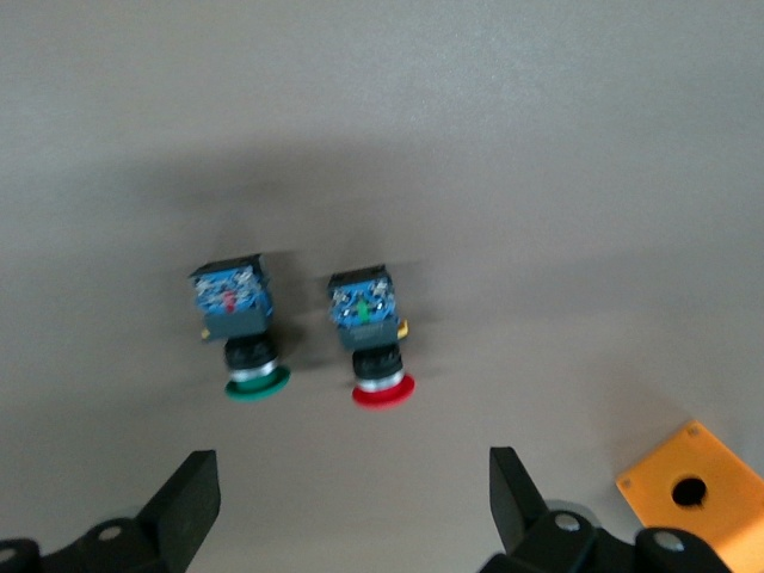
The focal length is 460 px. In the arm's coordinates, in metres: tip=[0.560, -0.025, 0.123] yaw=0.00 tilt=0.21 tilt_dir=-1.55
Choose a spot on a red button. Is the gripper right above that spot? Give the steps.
Red button: pixel (380, 344)
Spot straight below the gripper: (362, 336)
Gap right in the image ≈ 0.010 m
Gap up in the image ≈ -0.005 m
Image right, in the arm's axes = (cos(yaw), sin(yaw)) = (cos(0.00), sin(0.00)) = (1.000, 0.000)
Image up, in the arm's axes = (-sin(yaw), cos(yaw)) = (0.000, 1.000)
Move = gap right × image right + gap up × image up = 0.010 × (1.000, 0.000) + (-0.005) × (0.000, 1.000) = (0.010, -0.005) m
New position = tip + move = (0.560, -0.025) + (0.010, -0.005) = (0.570, -0.030) m
Length of the move = √(0.010² + (-0.005)²) = 0.011 m
Lined up (within 0.02 m)? 0.011 < 0.02, so yes
